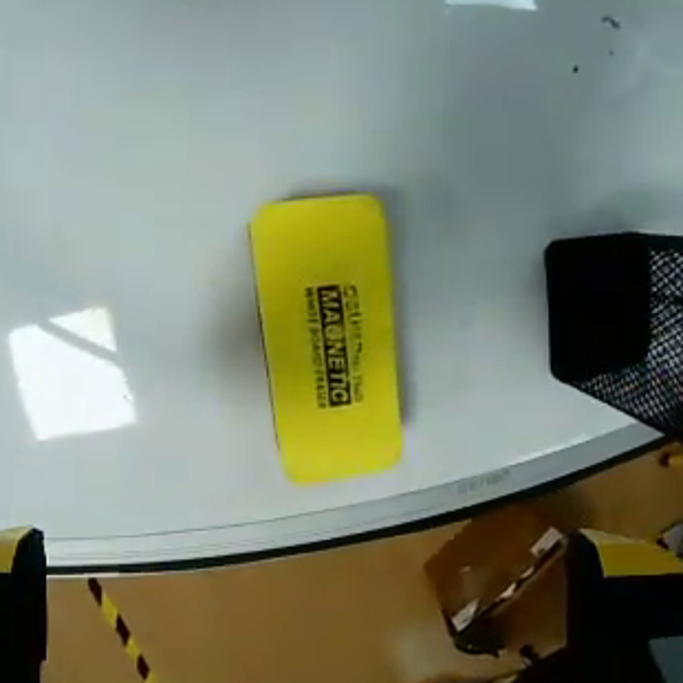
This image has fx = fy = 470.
depth from camera for the yellow eraser at 322,261
A) 9.9 cm
B) 6.1 cm
C) 16.1 cm
C
Estimate the yellow eraser at 322,261's real width, not how big it looks in the image.
A) 12.0 cm
B) 19.1 cm
C) 7.6 cm
D) 4.8 cm
D
Estimate the actual length of the yellow eraser at 322,261.
A) 6.6 cm
B) 10.7 cm
B
